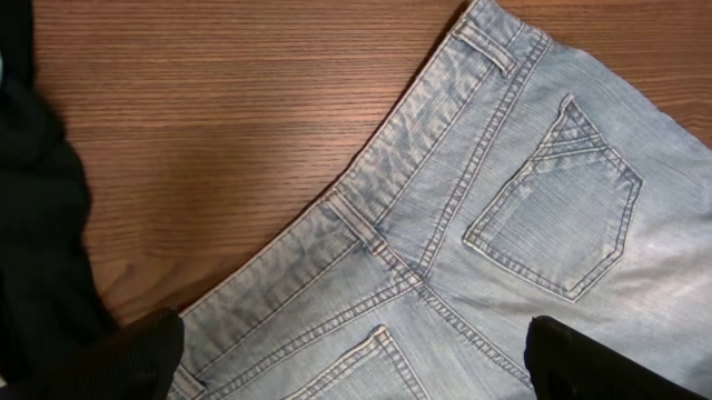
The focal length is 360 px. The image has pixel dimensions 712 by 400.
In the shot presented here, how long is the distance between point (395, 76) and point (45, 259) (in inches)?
10.09

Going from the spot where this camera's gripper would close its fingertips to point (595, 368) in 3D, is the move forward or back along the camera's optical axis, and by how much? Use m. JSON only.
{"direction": "back", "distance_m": 0.026}

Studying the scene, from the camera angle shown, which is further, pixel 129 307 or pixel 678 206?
pixel 678 206

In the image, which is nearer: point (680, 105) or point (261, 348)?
point (261, 348)

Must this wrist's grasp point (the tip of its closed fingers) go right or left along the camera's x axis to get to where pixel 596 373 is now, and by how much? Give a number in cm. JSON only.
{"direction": "right", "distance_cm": 4.7}

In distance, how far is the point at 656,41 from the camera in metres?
0.294

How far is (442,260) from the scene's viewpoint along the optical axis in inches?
10.96

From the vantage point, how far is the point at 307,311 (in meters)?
0.264

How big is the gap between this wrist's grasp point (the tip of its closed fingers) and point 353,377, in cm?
20.5

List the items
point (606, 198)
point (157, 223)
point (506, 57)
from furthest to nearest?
point (606, 198) → point (506, 57) → point (157, 223)

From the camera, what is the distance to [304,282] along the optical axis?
26.2 centimetres

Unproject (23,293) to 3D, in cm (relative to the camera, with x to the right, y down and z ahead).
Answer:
(-20.0, 5.6, 21.5)

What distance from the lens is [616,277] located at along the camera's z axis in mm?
305

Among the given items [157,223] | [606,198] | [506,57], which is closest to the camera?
[157,223]

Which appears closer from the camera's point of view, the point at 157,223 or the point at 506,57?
the point at 157,223

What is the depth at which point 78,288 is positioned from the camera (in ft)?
0.752

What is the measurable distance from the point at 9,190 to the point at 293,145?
0.545 ft

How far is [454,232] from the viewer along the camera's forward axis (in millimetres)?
278

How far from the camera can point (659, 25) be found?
293 millimetres

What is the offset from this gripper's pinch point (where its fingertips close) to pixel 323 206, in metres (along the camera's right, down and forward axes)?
(-0.024, -0.030, 0.165)

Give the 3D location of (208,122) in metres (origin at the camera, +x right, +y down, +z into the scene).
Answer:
(-0.101, -0.053, 0.243)

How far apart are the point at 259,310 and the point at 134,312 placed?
0.274 feet

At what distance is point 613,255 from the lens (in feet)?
0.995

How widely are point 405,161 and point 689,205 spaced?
260 millimetres

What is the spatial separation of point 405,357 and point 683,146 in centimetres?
29.6

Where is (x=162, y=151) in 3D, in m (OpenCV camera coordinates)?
(-0.130, -0.033, 0.240)

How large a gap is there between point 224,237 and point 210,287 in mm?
37
